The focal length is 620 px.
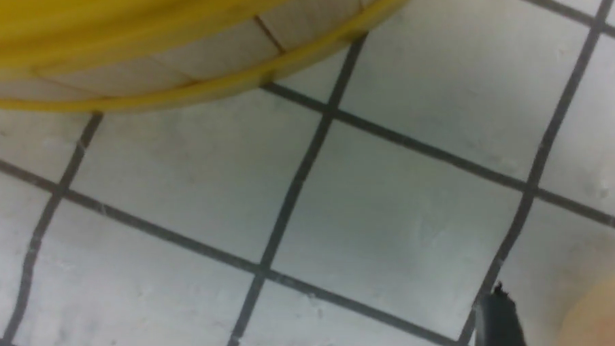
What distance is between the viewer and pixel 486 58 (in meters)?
0.14

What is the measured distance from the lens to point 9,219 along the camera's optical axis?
5.91 inches

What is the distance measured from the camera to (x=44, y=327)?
0.15 meters

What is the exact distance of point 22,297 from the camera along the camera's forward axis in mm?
149

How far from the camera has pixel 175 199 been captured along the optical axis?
0.15 metres

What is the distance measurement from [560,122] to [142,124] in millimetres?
96

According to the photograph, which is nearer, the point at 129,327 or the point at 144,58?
the point at 144,58

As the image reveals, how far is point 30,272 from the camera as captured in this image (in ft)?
0.49

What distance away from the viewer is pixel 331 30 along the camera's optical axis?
0.417 feet

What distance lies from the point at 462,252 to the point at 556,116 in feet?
0.12

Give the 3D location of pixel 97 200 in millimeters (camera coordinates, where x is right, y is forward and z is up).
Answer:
(-48, 148, -6)

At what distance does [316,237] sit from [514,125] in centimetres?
5.2

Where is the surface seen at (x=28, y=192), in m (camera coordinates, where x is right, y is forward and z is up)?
(-0.064, 0.150, -0.005)

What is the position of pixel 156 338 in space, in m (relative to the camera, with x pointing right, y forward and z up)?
(-0.035, 0.146, -0.038)

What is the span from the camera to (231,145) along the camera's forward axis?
14.5cm

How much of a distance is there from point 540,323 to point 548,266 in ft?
0.04

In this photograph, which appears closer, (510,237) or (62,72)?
(62,72)

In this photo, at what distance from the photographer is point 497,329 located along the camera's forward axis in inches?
3.71

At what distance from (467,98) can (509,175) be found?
20 mm

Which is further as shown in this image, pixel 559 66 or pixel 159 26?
pixel 559 66

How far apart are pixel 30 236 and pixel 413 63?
0.318ft
